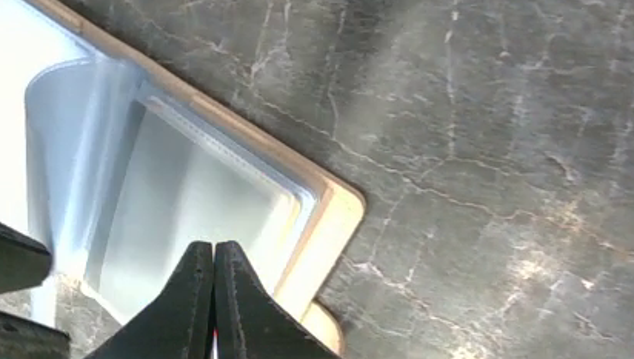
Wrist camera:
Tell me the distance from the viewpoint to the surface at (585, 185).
0.156 m

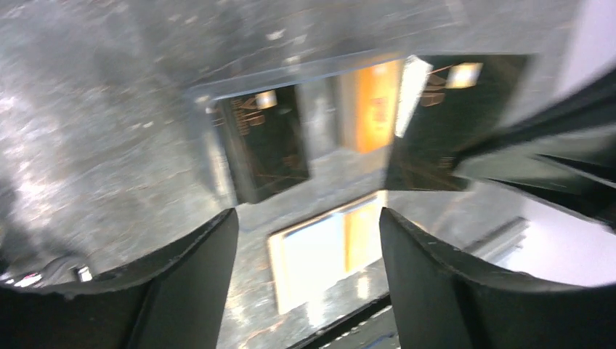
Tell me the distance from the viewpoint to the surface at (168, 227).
0.252 m

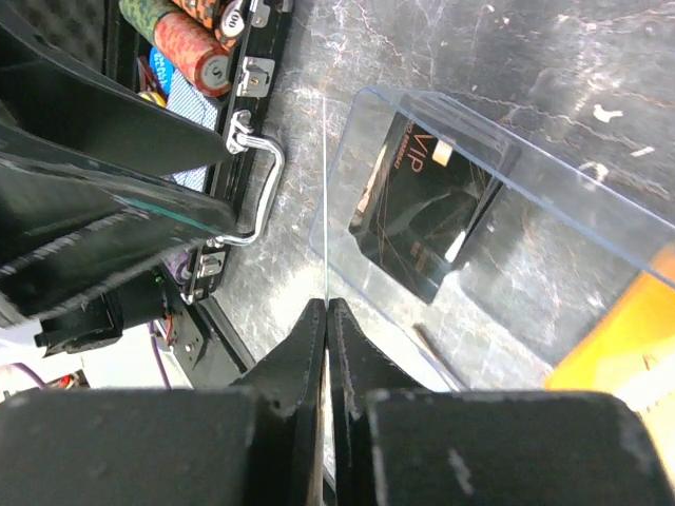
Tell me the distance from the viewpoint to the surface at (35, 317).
0.155 m

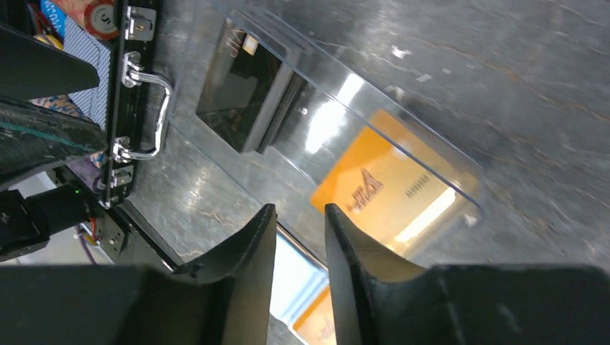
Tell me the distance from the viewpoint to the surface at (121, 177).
0.361 m

